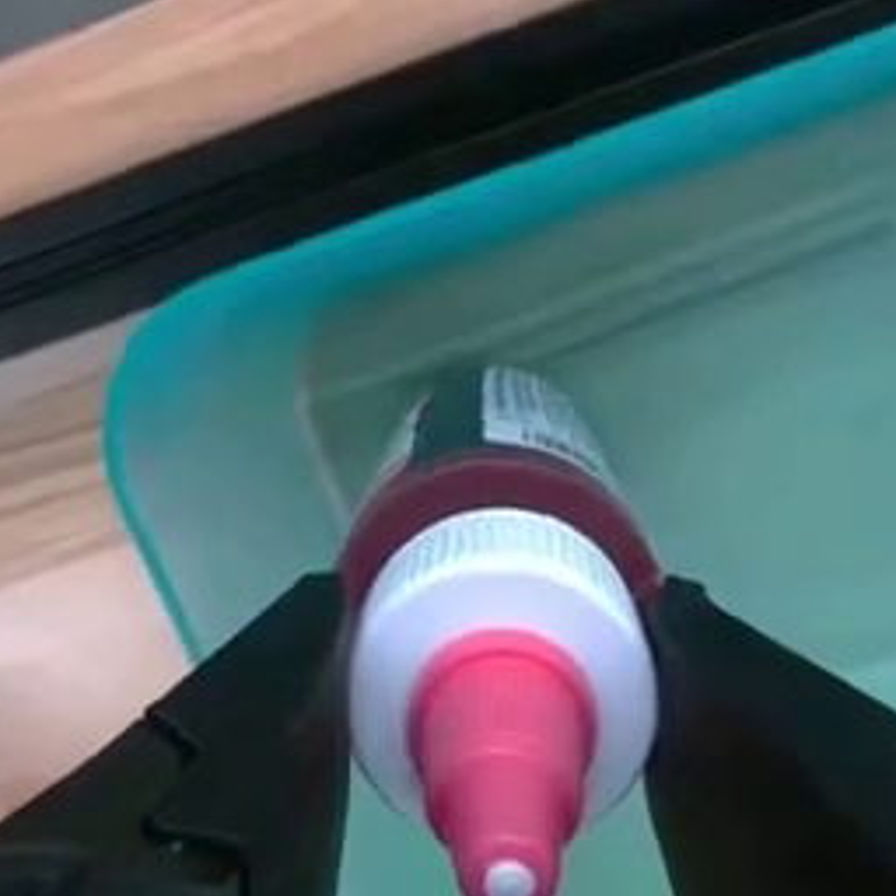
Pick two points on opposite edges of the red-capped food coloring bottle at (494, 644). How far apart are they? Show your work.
Actual size ≈ 2.3 cm
Edge pixels: (355, 644), (645, 644)
Apparent size = 645 - 355 = 290 px
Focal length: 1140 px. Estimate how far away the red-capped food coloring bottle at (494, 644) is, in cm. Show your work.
Depth = focal length × actual size / apparent size = 1140 × 2.3 / 290 = 9.0 cm
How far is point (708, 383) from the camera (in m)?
0.182
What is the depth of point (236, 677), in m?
0.081
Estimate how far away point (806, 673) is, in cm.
8.5
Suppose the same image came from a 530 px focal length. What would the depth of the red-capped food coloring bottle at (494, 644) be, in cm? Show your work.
Depth = focal length × actual size / apparent size = 530 × 2.3 / 290 = 4.2 cm
